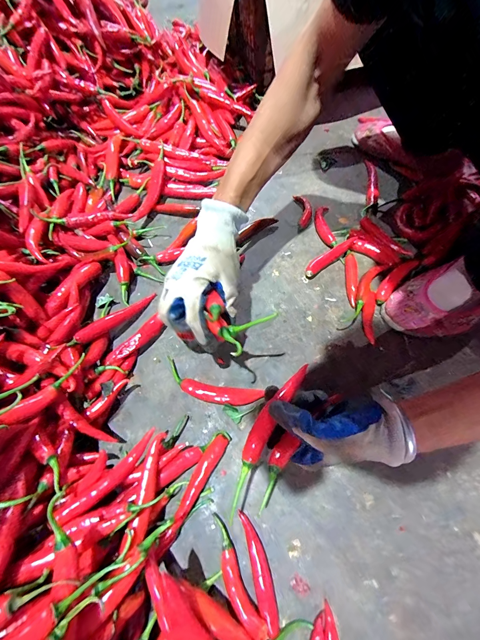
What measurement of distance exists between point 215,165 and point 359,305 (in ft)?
1.249

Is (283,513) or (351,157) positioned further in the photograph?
(351,157)

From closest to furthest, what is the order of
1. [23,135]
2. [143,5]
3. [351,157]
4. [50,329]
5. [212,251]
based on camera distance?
[212,251] → [50,329] → [23,135] → [351,157] → [143,5]

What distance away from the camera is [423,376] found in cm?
38.2

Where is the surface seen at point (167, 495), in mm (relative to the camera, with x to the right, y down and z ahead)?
(-83, 200, 319)

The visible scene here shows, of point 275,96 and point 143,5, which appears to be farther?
point 143,5

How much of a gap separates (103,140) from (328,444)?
704 mm

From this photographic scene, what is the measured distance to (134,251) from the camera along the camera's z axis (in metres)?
0.470

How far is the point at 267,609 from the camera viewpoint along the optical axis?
10.63 inches

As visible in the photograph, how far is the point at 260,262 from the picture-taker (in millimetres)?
470

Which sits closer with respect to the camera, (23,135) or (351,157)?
(23,135)

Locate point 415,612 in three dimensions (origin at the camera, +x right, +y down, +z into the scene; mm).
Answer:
(175, 291, 280)

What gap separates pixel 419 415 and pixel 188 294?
26.4cm

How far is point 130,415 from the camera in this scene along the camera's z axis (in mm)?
365

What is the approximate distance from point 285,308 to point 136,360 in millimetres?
232

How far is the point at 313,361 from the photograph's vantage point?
394 millimetres

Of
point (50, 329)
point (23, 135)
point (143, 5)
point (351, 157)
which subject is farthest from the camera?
point (143, 5)

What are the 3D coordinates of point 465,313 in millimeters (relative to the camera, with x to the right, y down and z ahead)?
(311, -9, 387)

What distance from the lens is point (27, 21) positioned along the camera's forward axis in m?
0.518

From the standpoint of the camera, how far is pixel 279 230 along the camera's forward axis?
500mm

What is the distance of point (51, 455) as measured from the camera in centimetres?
27.7

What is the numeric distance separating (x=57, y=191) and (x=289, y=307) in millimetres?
466

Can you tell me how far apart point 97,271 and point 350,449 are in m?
0.413
